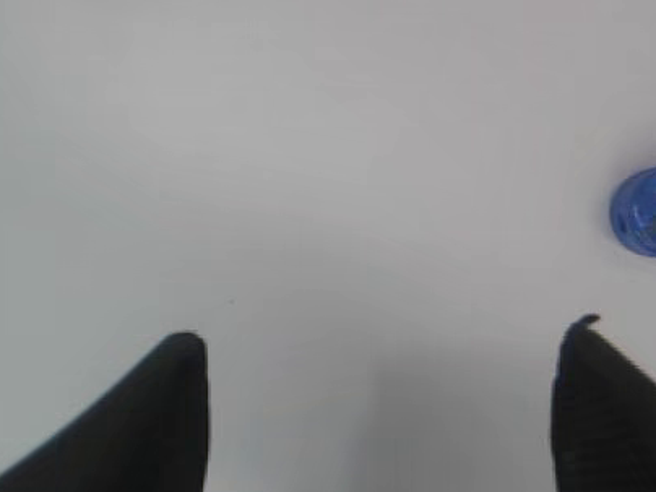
Compare the depth of pixel (426, 168) and pixel (611, 487); which is closer to the camera? Of pixel (426, 168) and pixel (611, 487), the shallower in depth is pixel (611, 487).
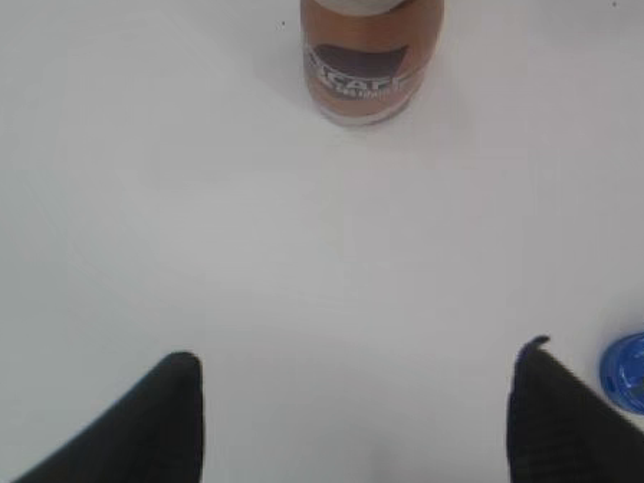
Compare the depth of the brown bottle at (370, 16) and pixel (465, 393); which is closer to the camera? Of the brown bottle at (370, 16) and pixel (465, 393), the shallower in depth is the brown bottle at (370, 16).
